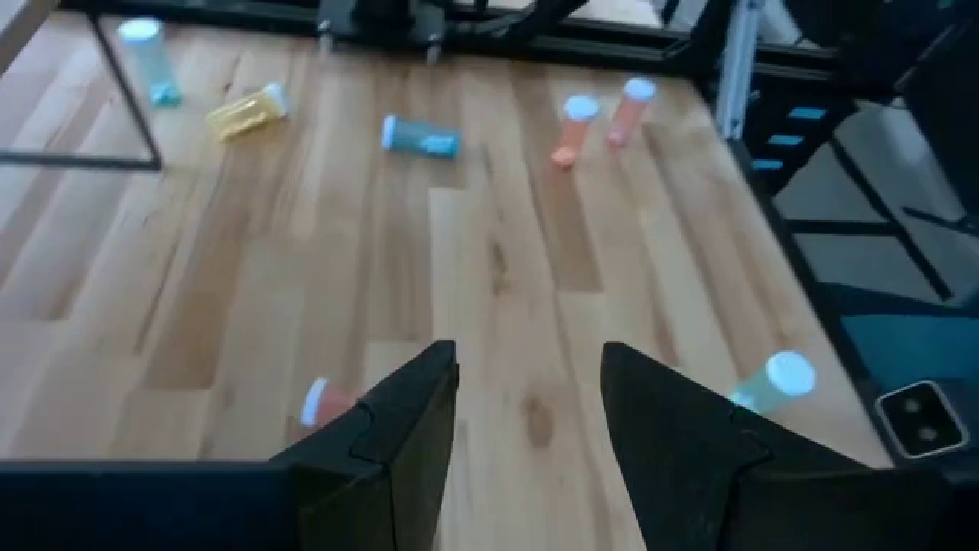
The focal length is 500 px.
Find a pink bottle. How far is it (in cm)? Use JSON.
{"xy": [640, 89], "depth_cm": 44.4}
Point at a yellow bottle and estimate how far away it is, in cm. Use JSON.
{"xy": [260, 107], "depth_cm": 41.4}
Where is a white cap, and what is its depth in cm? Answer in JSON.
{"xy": [790, 372], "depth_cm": 29.4}
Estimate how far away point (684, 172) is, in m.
0.48
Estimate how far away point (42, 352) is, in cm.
28.4
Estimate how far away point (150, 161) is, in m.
0.38
